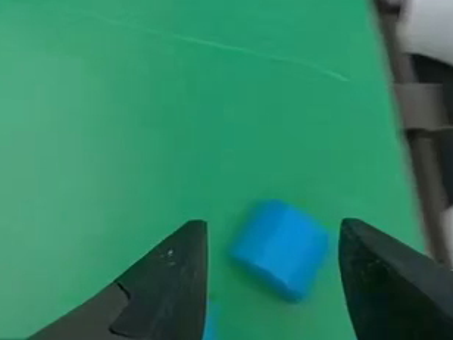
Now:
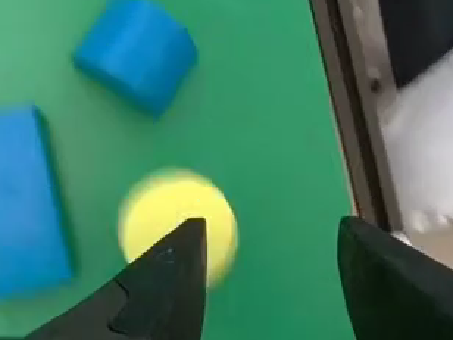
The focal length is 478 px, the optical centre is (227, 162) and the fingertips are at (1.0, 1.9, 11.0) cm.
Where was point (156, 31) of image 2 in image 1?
[297, 230]
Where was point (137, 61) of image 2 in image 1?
[283, 254]
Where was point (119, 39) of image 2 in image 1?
[270, 237]
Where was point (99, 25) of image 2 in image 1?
[253, 228]
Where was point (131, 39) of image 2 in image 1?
[278, 236]
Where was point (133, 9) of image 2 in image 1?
[280, 213]
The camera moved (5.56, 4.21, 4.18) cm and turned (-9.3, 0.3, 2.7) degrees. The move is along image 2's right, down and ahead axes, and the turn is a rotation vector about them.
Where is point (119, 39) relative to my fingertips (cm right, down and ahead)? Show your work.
Same point in image 1: (270, 237)
Lens distortion: small
With the camera's turn undone = (270, 237) rotated by (9.3, -0.3, -2.7) degrees = (269, 157)
Disparity in x = 269 − 119 = 150 px
Pixels from centre = 269 − 227 = 42 px
Depth = (focal length × move right − pixels from centre × move ahead) / disparity = (478 × 5.56 − 42 × 4.18) / 150 = (2657.68 − 175.56) / 150 = 2482.12 / 150 = 16.5 cm
Right of the camera = (x − centre x) × depth / focal length = (119 − 227) × 16.5 / 478 = -3.7 cm
Down from the camera = (y − centre y) × depth / focal length = (39 − 162) × 16.5 / 478 = -4.2 cm
Offset = (right, down, depth) − fingertips = (-3.7, -4.2, 16.5) − (1.0, 1.9, 11.0) = (-4.7, -6.1, 5.5) cm
Between the fingers? no
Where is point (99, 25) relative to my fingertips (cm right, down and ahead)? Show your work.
Same point in image 1: (253, 228)
Lens distortion: small
With the camera's turn undone = (253, 228) rotated by (9.3, -0.3, -2.7) degrees = (251, 149)
Disparity in x = 251 − 99 = 152 px
Pixels from centre = 251 − 227 = 24 px
Depth = (focal length × move right − pixels from centre × move ahead) / disparity = (478 × 5.56 − 24 × 4.18) / 152 = (2657.68 − 100.32) / 152 = 2557.36 / 152 = 16.8 cm
Right of the camera = (x − centre x) × depth / focal length = (99 − 227) × 16.8 / 478 = -4.5 cm
Down from the camera = (y − centre y) × depth / focal length = (25 − 162) × 16.8 / 478 = -4.8 cm
Offset = (right, down, depth) − fingertips = (-4.5, -4.8, 16.8) − (1.0, 1.9, 11.0) = (-5.5, -6.7, 5.8) cm
Between the fingers? no
